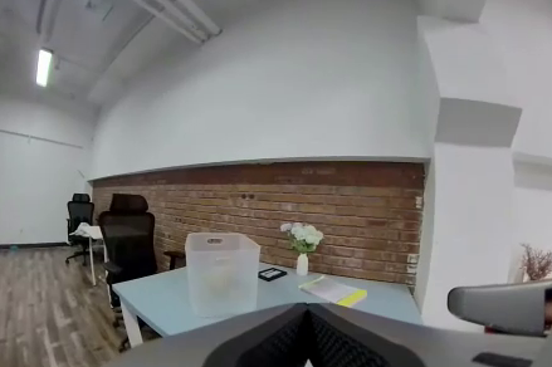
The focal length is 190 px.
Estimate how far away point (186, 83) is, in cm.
145.4
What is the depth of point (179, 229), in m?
1.540
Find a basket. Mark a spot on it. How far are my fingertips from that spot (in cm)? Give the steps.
Where the fingertips would meet: at (310, 297), depth: about 11.0 cm
Basket: at (223, 270), depth: about 56.0 cm
Ahead = object depth - fingertip depth = 56.0 - 11.0 = 45.0 cm
Right of the fingertips: about -24.4 cm
Down from the fingertips: about 13.8 cm
Straight-line distance = sqrt(ahead^2 + right^2 + down^2) = sqrt(45.0^2 + (-24.4)^2 + 13.8^2) = 53.0 cm
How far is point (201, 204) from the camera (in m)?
1.441
